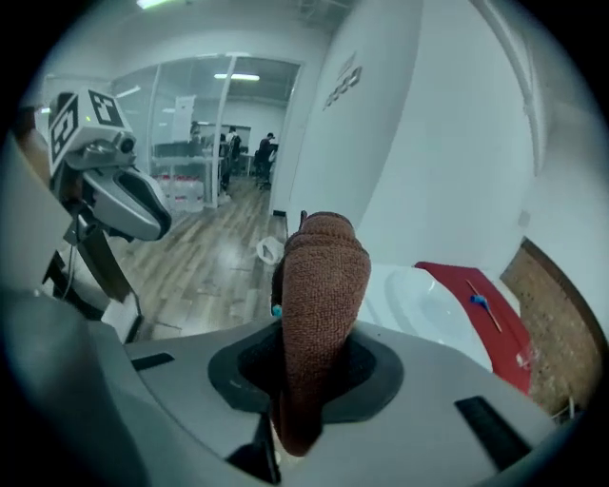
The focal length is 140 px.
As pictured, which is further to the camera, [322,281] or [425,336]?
[425,336]

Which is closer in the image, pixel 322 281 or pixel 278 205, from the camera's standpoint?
pixel 322 281

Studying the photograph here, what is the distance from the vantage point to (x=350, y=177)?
0.463m

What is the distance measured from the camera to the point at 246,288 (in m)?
1.083

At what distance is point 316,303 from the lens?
71 mm

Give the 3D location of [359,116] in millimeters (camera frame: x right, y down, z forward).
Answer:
(194, -484, 411)

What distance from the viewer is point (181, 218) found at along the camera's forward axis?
62.96 inches

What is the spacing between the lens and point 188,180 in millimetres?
1599

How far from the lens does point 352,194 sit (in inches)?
17.42

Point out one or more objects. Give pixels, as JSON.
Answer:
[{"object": "glass partition", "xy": [210, 125]}]

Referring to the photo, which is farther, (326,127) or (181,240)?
(181,240)

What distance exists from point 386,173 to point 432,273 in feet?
1.647

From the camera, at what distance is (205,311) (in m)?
0.816

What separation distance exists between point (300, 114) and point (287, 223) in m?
1.493

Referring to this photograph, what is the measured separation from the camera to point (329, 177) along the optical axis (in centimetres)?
65.4

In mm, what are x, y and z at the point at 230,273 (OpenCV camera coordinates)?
(-668, 242, 1155)

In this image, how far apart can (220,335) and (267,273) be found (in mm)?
1278
